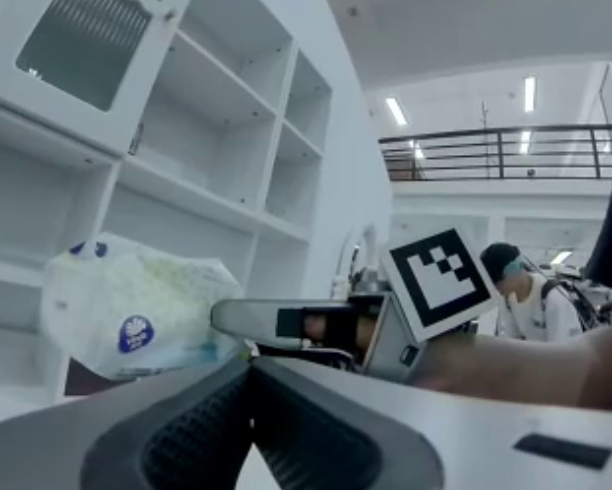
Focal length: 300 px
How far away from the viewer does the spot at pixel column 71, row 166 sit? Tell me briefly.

Roughly 0.49 m from the viewpoint.

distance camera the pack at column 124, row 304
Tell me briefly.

Around 0.16 m.

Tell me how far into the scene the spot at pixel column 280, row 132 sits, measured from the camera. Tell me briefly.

0.92 m or so.

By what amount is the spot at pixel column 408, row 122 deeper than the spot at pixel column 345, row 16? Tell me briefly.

Close to 1.24 m.

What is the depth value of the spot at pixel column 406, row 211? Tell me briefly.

4.42 m from the camera.

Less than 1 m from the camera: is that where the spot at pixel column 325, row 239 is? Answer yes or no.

No.

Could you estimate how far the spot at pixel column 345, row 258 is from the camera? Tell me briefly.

Roughly 1.84 m.

